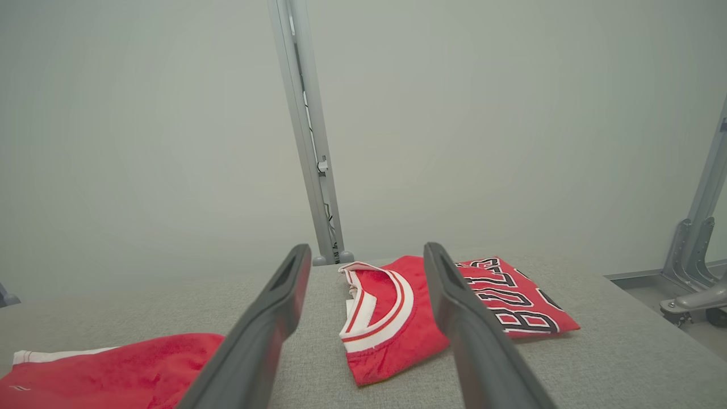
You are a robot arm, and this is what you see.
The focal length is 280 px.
Q1. Need depth of the surface at x=587, y=79 from the camera.
A) 2.16 meters B) 0.32 meters C) 0.60 meters D) 1.14 meters
A1. C) 0.60 meters

Q2. The surface at x=590, y=245 further away than the surface at x=87, y=29?
A) No B) Yes
A2. B) Yes

Q3. Let me check the distance from the surface at x=191, y=313 to the surface at x=87, y=29.
A) 0.31 meters B) 0.07 meters C) 0.15 meters D) 0.65 meters
A3. D) 0.65 meters

Q4. Which of the two, the surface at x=191, y=313 or the surface at x=539, y=164, is further from the camera?
A) the surface at x=191, y=313 B) the surface at x=539, y=164
A4. B) the surface at x=539, y=164

Q5. Depth reading at the surface at x=587, y=253?
A) 1.58 meters B) 0.37 meters C) 0.77 meters
A5. C) 0.77 meters

Q6. depth from camera for the surface at x=580, y=232
A) 0.74 meters B) 1.29 meters
A6. A) 0.74 meters

Q7. Straight-line distance, the surface at x=539, y=164 to the surface at x=580, y=232?
A) 0.24 meters B) 0.12 meters
A7. A) 0.24 meters

